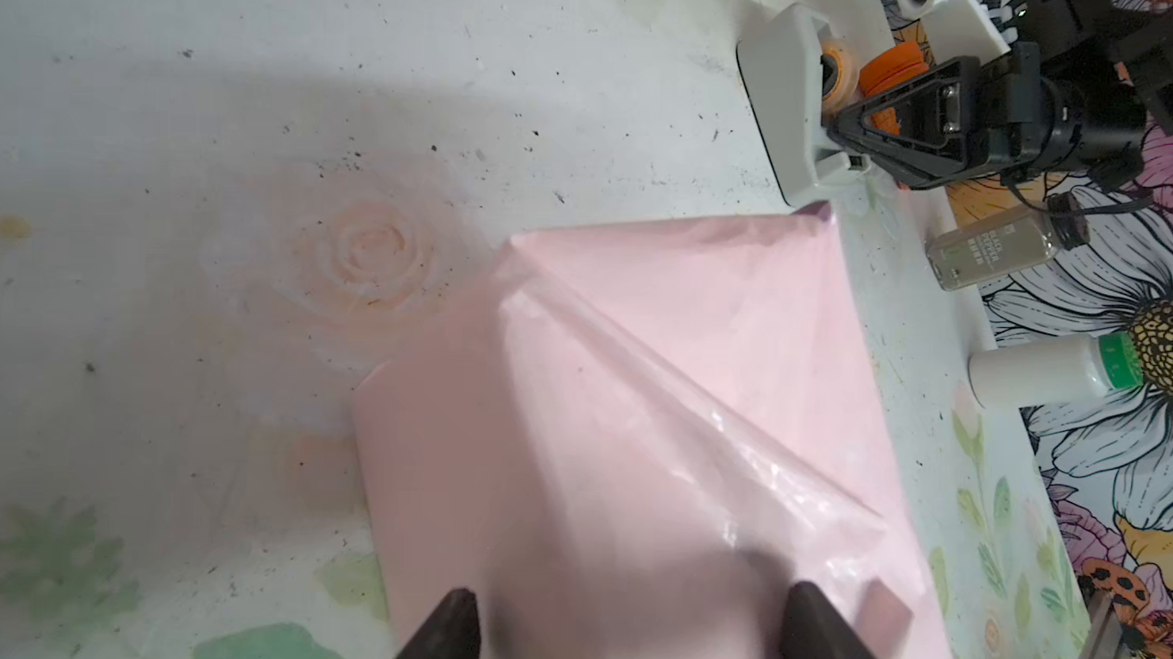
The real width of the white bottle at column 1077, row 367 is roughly 50 millimeters.
